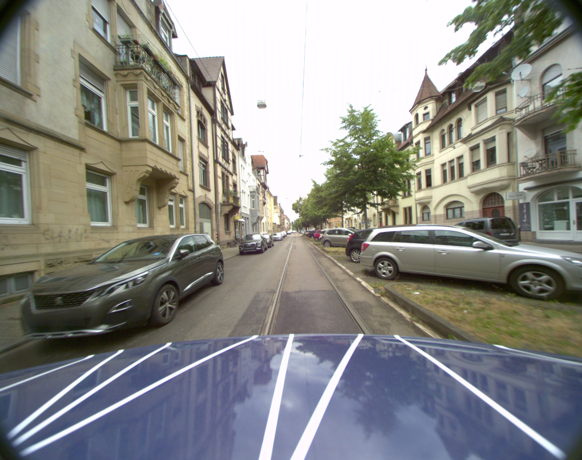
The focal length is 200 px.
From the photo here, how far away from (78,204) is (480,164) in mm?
24791

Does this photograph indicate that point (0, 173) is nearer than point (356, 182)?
Yes

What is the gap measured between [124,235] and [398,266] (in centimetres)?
1001

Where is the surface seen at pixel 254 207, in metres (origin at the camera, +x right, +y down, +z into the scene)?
(-6.17, -4.04, 33.84)

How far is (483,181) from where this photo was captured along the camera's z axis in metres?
15.4

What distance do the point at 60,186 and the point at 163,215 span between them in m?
4.70

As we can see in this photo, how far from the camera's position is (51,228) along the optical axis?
5.81 meters

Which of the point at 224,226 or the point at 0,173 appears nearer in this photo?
the point at 0,173

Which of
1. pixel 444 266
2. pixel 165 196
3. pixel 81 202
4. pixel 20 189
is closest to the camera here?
pixel 444 266

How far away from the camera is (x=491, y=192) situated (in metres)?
15.5

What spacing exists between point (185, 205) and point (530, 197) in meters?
21.9

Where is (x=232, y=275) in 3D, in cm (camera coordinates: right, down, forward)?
(-240, 173, 824)

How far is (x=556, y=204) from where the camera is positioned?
1323 cm

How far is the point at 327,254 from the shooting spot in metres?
12.6

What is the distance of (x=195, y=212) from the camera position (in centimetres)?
1388

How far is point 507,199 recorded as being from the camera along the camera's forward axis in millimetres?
13173

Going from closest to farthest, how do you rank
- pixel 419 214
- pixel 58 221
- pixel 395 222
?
pixel 58 221 < pixel 419 214 < pixel 395 222

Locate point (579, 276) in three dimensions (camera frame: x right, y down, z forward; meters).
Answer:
(4.81, 0.74, 3.42)

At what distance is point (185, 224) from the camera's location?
1312cm

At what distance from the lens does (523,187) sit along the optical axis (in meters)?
13.3

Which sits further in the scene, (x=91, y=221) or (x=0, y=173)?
(x=91, y=221)

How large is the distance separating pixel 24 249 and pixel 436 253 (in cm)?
1019

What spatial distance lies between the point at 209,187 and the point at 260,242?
6.42 m
